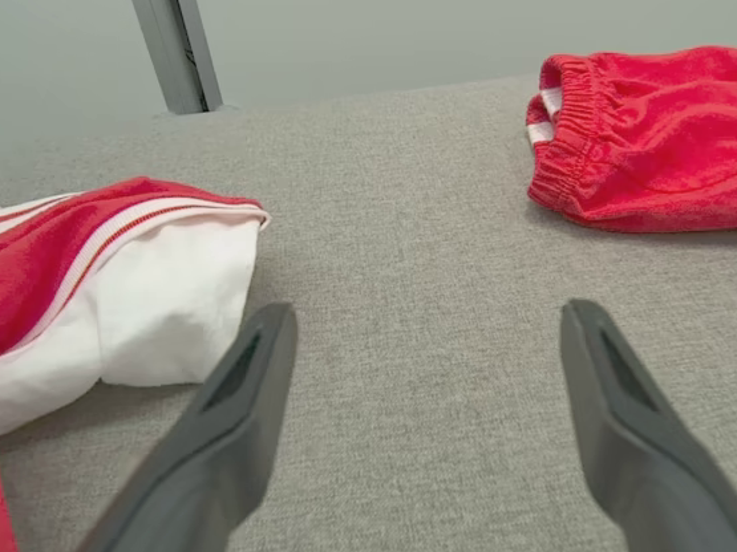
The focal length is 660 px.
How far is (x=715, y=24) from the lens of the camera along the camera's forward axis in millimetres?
710

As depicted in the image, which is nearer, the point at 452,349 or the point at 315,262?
the point at 452,349

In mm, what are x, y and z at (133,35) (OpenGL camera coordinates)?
(-250, 256, -687)

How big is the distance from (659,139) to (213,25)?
553 millimetres

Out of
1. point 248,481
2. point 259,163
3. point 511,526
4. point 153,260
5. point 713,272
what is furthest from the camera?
point 259,163

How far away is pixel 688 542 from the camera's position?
0.067 metres

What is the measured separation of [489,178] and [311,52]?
461 mm

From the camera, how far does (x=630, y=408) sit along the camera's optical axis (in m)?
0.082

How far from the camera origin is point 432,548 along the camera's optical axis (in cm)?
17.8

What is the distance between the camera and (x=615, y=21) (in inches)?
27.67

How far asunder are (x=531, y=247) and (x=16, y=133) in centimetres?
67.9

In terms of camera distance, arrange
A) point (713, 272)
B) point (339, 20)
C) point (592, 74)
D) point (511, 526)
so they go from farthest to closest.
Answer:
point (339, 20) > point (592, 74) > point (713, 272) > point (511, 526)

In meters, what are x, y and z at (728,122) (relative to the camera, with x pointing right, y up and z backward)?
(0.159, 0.067, -0.272)

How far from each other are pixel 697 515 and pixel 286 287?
20.3 cm

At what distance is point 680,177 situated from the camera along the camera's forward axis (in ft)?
0.871

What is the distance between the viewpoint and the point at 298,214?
299 millimetres

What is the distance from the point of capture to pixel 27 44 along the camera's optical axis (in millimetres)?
686

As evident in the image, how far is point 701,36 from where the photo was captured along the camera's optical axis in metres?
0.718

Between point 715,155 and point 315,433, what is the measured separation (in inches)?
8.02

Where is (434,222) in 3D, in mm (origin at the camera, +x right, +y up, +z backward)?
(29, 24, -286)

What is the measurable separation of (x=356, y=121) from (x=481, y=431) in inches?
9.21

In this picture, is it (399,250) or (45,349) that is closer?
(45,349)

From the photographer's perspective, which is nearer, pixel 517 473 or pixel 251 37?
pixel 517 473
